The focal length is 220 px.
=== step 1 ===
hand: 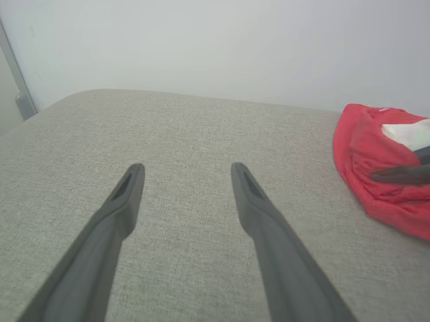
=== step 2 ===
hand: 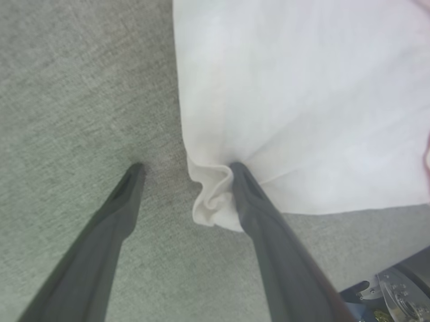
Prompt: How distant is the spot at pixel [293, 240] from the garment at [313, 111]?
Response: 5.7 cm

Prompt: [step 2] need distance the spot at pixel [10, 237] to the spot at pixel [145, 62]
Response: 10.9 cm

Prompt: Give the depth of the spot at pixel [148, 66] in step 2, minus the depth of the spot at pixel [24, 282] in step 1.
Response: -7.0 cm

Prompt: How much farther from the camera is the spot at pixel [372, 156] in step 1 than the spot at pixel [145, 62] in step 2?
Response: 15.2 cm

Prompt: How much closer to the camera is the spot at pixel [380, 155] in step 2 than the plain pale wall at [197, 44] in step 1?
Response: 41.4 cm

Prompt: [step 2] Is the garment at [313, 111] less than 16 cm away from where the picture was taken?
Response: Yes

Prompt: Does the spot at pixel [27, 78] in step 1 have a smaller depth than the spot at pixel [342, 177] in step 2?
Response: No

